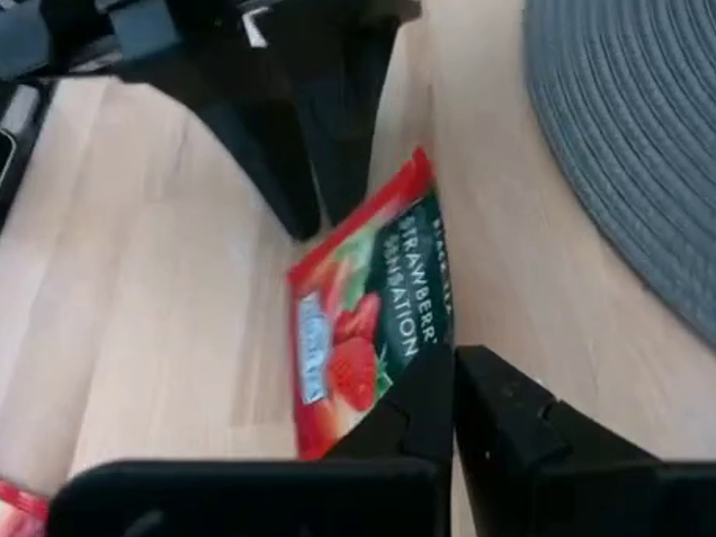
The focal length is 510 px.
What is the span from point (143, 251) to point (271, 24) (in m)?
0.119

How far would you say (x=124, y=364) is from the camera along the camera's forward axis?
0.202m

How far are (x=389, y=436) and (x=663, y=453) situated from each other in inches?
3.37

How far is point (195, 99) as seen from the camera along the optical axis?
17.3 centimetres

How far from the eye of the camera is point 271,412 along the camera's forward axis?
165 millimetres

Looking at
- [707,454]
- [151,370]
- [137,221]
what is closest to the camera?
[707,454]

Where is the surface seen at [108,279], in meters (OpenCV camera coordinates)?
(-0.104, 0.005, 0.227)

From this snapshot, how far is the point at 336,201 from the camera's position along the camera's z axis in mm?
178

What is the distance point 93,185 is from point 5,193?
0.058 m

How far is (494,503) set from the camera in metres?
0.075

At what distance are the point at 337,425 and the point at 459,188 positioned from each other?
3.32 inches

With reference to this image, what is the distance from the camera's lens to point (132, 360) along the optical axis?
201 mm

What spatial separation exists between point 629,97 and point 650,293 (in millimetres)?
66

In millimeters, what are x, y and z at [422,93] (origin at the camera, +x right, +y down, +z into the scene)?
(25, -67, 195)

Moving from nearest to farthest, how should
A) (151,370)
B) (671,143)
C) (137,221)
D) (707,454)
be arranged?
1. (707,454)
2. (671,143)
3. (151,370)
4. (137,221)

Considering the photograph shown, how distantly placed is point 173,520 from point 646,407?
11.7 cm

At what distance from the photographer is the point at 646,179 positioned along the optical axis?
141 mm

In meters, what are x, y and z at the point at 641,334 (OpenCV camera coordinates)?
(0.073, 0.017, 0.126)

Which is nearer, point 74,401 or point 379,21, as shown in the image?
point 379,21

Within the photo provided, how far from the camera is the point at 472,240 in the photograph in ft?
0.522

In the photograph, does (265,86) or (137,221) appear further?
(137,221)

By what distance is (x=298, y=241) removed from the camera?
0.623 feet

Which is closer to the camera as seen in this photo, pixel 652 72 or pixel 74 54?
pixel 652 72
